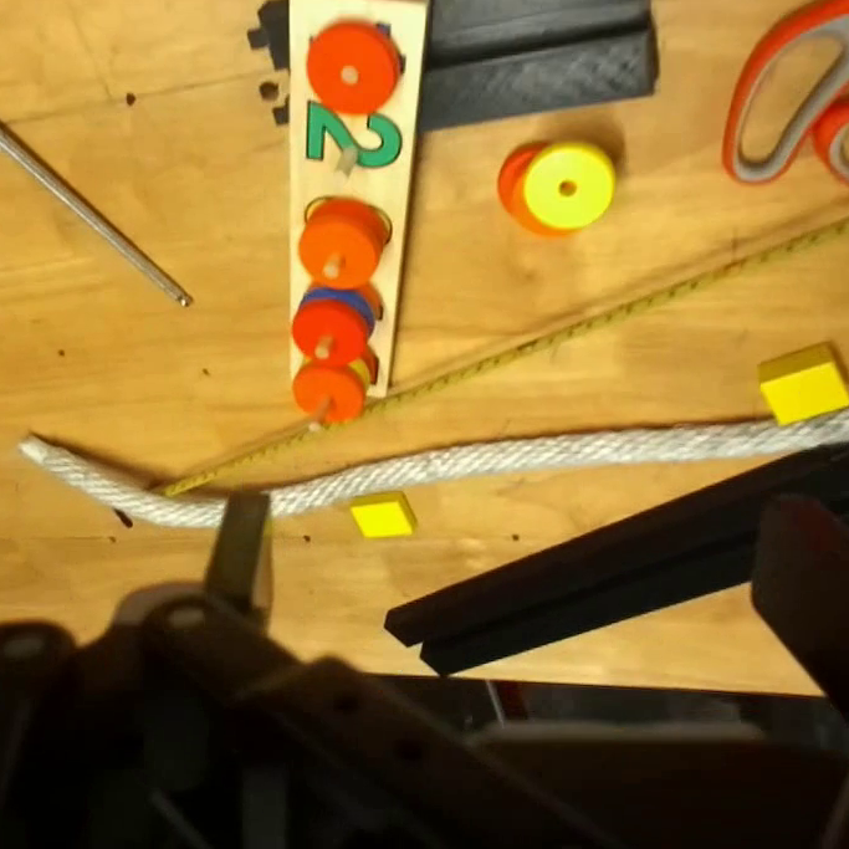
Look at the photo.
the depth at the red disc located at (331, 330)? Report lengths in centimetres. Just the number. 42.5
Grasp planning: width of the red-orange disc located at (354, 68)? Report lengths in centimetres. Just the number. 3.8
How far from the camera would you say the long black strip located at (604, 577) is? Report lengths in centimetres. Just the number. 54.2
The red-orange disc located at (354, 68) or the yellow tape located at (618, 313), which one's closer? red-orange disc
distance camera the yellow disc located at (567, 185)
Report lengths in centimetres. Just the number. 38.1
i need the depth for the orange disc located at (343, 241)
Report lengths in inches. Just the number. 15.7
